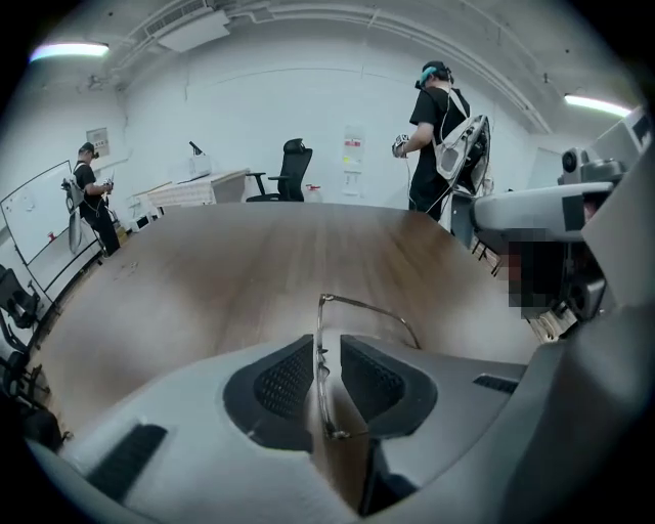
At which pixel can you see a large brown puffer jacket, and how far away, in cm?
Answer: Can't see any large brown puffer jacket.
Where in the image do you see any table, and how far from the camera (in cm)?
Answer: <257, 257>, 30.9 cm
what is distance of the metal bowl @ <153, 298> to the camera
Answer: Not in view.
